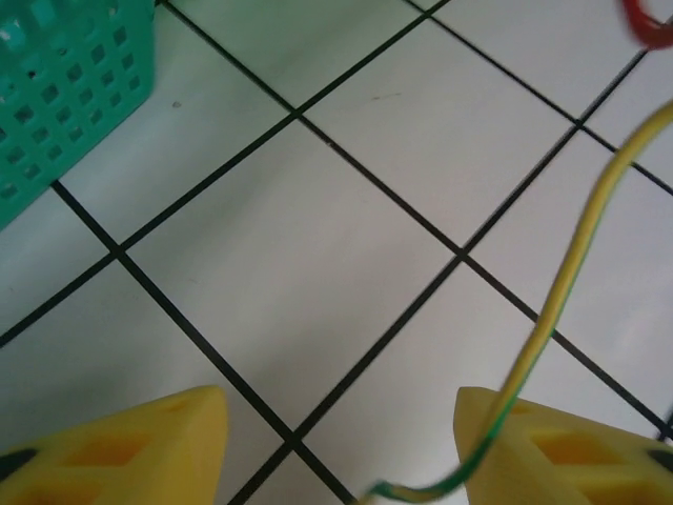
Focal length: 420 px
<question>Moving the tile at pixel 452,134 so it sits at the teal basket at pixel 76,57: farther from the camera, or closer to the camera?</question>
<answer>Closer.</answer>
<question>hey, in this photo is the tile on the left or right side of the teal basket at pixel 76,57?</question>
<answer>Right.</answer>
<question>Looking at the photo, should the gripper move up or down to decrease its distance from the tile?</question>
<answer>Up.</answer>
